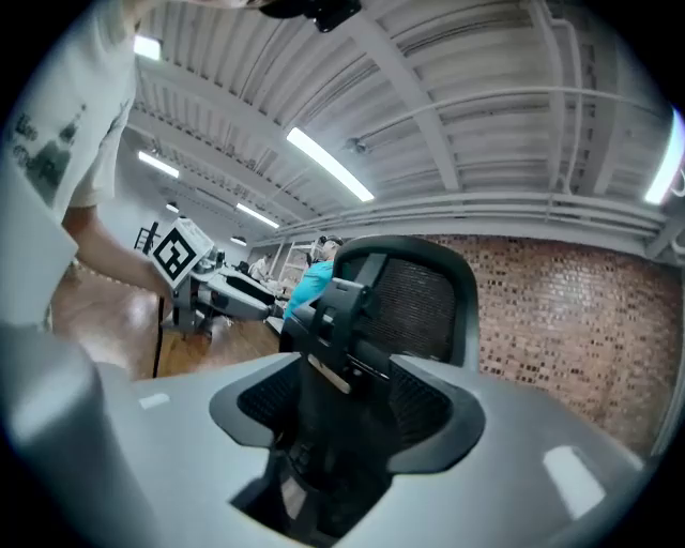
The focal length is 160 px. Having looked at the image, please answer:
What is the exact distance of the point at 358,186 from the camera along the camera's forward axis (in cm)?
176.3

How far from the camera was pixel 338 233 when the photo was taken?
11.866ft

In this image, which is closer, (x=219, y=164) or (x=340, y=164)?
(x=340, y=164)

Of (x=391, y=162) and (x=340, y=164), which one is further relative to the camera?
(x=391, y=162)

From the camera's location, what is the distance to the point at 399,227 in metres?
2.522

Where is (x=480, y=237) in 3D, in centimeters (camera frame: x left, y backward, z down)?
(-169.5, -164.3, -45.6)

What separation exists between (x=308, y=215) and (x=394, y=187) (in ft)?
7.744

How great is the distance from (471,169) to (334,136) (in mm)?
1746

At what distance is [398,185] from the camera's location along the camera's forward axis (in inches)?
87.13

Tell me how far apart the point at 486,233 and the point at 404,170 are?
1.349 meters

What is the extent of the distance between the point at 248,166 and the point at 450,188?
3.670m

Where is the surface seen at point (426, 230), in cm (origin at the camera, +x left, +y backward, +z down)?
(-120.6, -217.7, -63.0)

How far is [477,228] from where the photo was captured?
5.505 feet

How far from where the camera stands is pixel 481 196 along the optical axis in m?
1.307

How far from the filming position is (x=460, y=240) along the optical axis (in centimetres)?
180.6

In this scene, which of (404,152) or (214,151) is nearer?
(404,152)

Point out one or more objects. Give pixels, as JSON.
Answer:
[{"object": "chair", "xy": [417, 294]}]

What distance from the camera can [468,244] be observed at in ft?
5.653
